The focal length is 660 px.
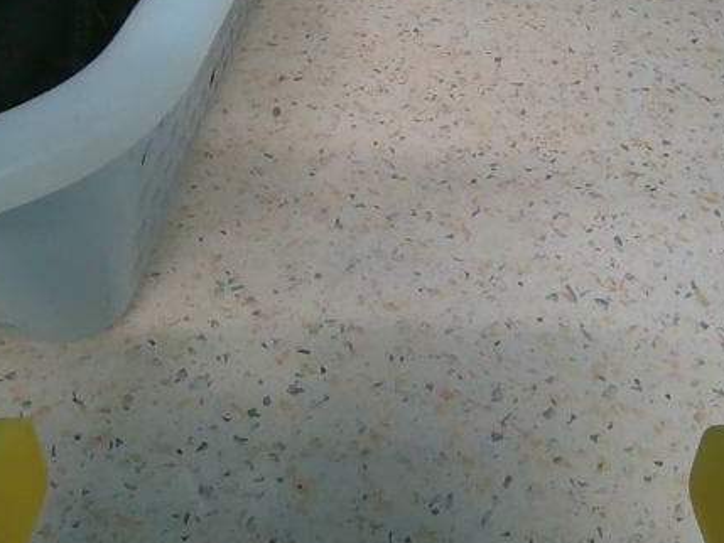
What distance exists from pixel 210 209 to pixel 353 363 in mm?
70

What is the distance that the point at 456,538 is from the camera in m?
0.156

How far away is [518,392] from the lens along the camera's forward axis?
178 mm

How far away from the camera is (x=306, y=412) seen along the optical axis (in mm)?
172

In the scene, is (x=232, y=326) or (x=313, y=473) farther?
(x=232, y=326)

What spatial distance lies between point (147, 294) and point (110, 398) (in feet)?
0.105

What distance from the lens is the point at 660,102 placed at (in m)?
0.253

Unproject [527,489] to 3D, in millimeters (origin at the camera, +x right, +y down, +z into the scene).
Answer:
(40, 53, 163)

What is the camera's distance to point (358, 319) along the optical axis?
0.188m

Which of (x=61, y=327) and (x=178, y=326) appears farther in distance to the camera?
(x=178, y=326)

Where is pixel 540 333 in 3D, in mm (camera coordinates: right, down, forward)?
(51, 17, 189)

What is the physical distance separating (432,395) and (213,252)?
7.8cm

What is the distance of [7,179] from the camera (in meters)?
0.075

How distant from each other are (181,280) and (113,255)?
51 millimetres

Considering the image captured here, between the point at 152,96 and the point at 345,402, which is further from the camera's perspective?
the point at 345,402

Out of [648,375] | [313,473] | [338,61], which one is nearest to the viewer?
[313,473]

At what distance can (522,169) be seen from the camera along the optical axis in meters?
0.227

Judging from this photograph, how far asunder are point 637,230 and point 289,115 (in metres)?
0.126

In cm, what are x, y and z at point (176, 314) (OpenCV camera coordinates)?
(-5.2, 1.2, 18.6)

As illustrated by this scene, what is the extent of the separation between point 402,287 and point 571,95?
0.381 ft

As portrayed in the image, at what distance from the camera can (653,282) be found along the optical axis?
20.1cm

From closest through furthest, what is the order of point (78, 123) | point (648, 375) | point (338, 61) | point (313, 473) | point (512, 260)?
point (78, 123)
point (313, 473)
point (648, 375)
point (512, 260)
point (338, 61)

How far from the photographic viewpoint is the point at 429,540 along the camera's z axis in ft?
0.509
